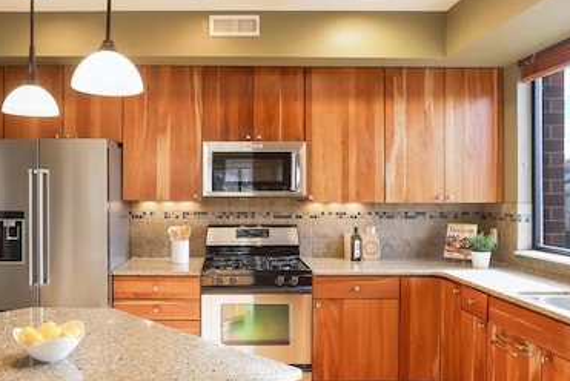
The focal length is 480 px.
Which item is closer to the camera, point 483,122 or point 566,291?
point 566,291

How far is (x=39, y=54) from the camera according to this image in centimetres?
316

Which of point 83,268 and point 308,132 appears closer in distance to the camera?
point 83,268

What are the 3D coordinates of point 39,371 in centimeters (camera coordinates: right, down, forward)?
(-76, 56, 141)

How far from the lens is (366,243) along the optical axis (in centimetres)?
386

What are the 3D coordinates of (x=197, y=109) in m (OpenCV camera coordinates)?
(-0.66, -0.60, 3.55)

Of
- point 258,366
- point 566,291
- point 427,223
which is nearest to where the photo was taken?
point 258,366

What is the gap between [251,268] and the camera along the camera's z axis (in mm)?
3365

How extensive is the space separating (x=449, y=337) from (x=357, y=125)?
5.29 feet

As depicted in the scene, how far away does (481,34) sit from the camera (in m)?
3.03

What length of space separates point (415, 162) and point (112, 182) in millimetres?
2236

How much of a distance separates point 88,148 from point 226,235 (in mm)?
1288

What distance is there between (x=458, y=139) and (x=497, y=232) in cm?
81

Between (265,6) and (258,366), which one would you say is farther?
(265,6)

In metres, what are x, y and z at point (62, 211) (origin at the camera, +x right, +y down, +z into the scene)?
(-1.48, 0.14, 3.05)

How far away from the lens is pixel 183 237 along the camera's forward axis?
11.7ft

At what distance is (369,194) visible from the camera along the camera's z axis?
3710 millimetres

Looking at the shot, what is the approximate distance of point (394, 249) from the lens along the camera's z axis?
4.07m

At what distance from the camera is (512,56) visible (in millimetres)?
3485

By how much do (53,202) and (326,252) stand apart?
7.04 ft

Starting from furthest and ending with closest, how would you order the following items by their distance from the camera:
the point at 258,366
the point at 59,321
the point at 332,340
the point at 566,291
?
1. the point at 332,340
2. the point at 566,291
3. the point at 59,321
4. the point at 258,366

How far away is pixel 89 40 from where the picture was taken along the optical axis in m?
3.21

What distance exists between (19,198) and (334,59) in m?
2.34
